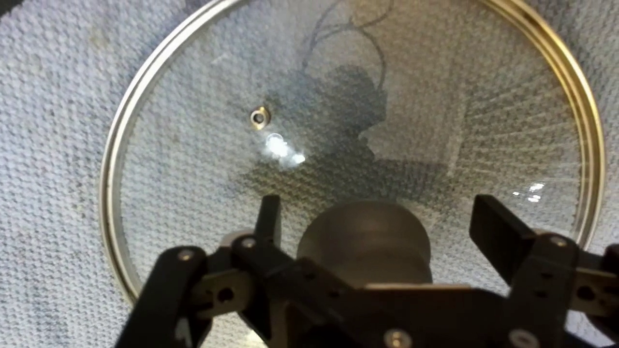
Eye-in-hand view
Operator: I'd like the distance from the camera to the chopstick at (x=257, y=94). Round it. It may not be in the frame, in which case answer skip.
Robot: skip
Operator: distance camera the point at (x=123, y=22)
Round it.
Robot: 16 cm
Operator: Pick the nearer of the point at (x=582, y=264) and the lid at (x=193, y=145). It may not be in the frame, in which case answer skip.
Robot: The point at (x=582, y=264)
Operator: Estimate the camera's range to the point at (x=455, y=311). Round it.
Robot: 9 cm
